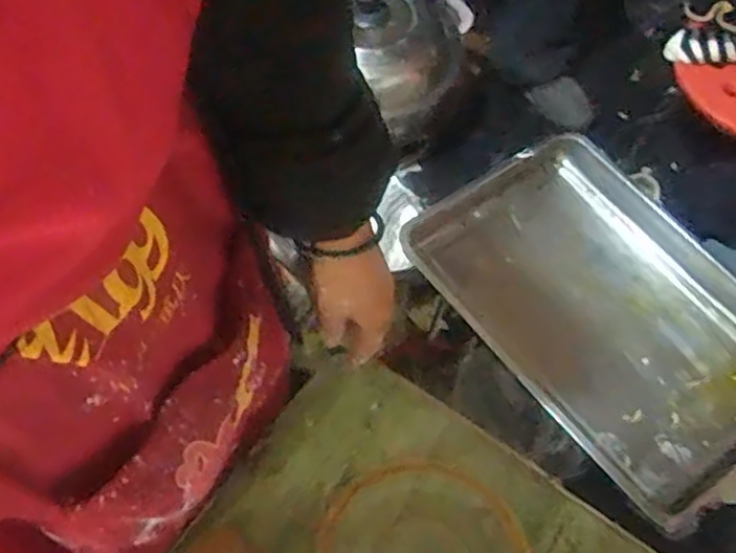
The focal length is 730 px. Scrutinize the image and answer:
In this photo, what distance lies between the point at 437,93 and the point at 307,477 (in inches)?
38.13

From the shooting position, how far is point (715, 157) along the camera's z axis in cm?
144.2

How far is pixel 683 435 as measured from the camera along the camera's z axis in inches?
36.45

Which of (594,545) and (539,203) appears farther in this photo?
(539,203)

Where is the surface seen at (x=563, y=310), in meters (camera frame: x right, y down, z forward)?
(0.270, 0.047, 1.004)

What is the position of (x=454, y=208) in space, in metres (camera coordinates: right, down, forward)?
(0.128, -0.099, 1.074)

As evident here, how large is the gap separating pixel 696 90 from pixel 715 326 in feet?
1.47

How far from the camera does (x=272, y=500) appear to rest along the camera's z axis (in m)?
0.61

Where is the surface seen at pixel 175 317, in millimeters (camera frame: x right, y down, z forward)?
(-103, 22, 387)

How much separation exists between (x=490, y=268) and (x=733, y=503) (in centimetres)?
62.1

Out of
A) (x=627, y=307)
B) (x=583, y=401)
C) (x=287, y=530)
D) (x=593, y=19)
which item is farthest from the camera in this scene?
(x=593, y=19)

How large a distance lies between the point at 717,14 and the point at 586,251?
45.6 cm

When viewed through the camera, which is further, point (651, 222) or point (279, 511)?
point (651, 222)

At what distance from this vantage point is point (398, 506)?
625 millimetres

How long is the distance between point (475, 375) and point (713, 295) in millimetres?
418

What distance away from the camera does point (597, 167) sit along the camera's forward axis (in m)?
1.07

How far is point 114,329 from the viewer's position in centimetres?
32.7

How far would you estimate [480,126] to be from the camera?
173.3 cm

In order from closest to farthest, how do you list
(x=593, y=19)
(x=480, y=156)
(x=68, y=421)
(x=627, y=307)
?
(x=68, y=421)
(x=627, y=307)
(x=593, y=19)
(x=480, y=156)

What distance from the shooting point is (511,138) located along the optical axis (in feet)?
5.56

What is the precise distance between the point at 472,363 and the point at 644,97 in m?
0.70

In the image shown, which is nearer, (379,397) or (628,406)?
(379,397)

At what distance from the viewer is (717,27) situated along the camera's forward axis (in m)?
1.20
